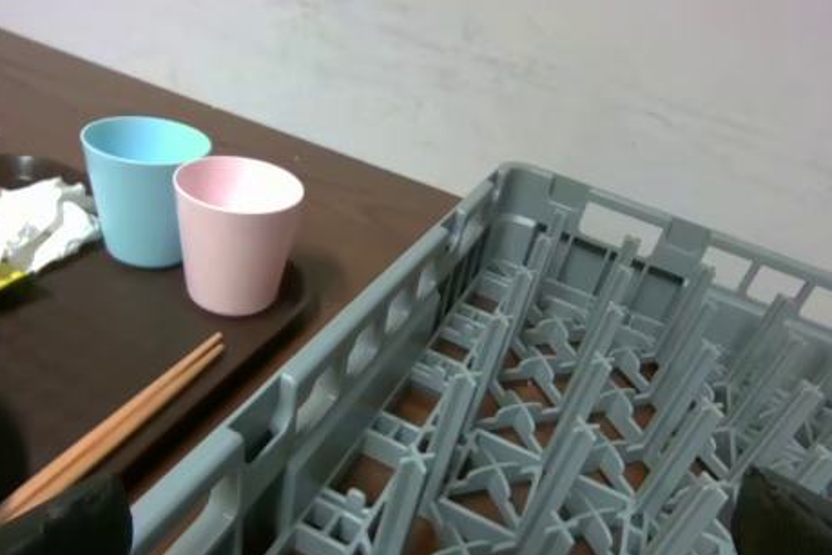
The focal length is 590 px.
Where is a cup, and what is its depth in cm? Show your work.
Location: (140, 147)
Endpoints: (114, 256), (152, 118)
Size in pixels = √((152 - 114)² + (256 - 118)²) = 143 px
Physical size ≈ 9.7 cm
Depth = focal length × physical size / size in pixels = 590 × 9.7 / 143 = 40.0 cm
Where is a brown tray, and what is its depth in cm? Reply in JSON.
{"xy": [38, 360], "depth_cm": 31.5}
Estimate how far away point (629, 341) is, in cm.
45.7
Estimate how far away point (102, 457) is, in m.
0.272
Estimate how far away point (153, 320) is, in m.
0.361
